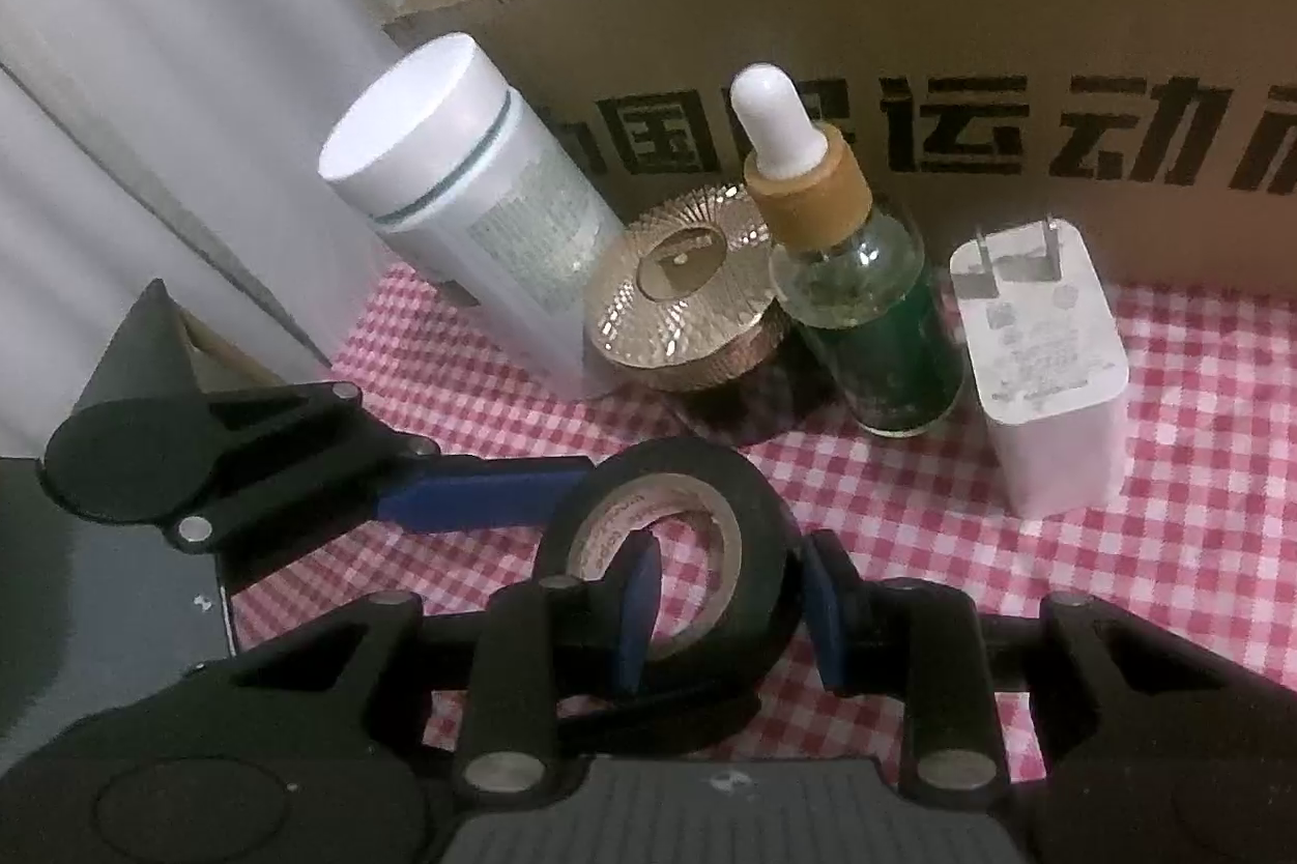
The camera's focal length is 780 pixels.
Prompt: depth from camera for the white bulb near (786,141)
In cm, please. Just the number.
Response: 12.6

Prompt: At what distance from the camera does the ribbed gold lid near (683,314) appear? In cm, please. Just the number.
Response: 17.9

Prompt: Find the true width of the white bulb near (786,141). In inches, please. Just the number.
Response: 0.4

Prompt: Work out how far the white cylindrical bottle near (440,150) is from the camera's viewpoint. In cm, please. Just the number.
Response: 16.1

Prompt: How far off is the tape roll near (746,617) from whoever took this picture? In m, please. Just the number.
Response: 0.137

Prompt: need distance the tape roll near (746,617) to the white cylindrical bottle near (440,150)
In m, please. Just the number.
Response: 0.119

